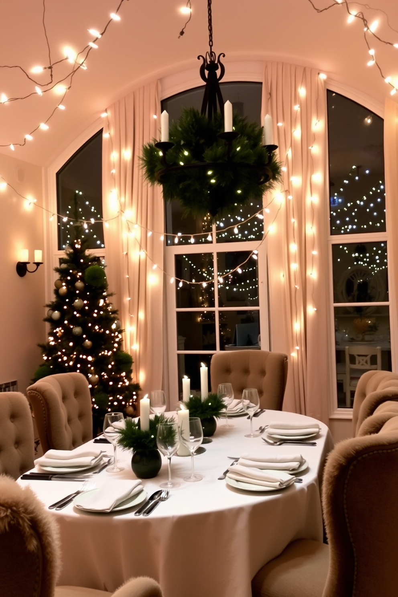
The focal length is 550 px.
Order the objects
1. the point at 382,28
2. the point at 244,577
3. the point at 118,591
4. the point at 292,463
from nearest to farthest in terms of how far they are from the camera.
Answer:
1. the point at 118,591
2. the point at 244,577
3. the point at 292,463
4. the point at 382,28

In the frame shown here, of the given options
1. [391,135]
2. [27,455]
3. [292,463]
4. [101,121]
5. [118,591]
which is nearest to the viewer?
[118,591]

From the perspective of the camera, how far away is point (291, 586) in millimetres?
1763

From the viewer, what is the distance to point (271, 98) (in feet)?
16.4

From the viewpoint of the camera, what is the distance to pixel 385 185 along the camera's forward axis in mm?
4738

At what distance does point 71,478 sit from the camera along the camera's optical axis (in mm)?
2117

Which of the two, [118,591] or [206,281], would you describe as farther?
[206,281]

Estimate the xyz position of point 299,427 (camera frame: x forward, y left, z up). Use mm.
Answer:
(2650, -487, -623)

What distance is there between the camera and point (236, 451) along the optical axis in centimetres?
240

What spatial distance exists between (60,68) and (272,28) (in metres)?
1.76

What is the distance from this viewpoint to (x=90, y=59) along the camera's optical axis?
461 cm

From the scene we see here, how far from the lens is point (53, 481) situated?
210cm

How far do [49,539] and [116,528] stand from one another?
0.71m

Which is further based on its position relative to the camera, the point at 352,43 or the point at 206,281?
the point at 206,281

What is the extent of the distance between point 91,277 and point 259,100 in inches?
91.1

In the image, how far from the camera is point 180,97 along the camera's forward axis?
17.9 ft

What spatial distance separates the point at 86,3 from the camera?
3857 mm

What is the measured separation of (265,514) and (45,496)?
2.54ft

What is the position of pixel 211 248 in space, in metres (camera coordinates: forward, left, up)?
(5.25, -0.12, 0.48)

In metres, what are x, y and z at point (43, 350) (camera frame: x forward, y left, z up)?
(5.02, 1.42, -0.48)

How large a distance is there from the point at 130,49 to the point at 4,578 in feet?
15.0

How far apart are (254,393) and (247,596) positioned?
961 millimetres
